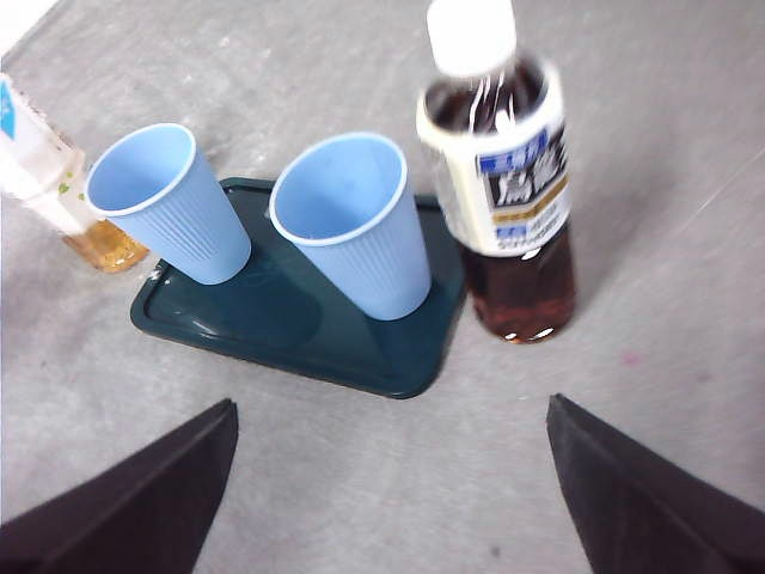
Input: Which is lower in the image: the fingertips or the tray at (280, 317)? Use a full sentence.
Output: In the image, the fingertips appear lower than the tray at (280, 317).
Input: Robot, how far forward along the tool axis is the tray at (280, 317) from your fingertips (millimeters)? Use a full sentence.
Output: Looking down the gripper's axis, the fingertips are behind the tray at (280, 317) by 258 millimeters.
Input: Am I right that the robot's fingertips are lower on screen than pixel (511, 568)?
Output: No.
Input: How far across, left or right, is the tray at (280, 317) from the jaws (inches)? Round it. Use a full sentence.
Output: Centering the tool tip on the tray at (280, 317) calls for a sideways translation of 3 inches to the left.
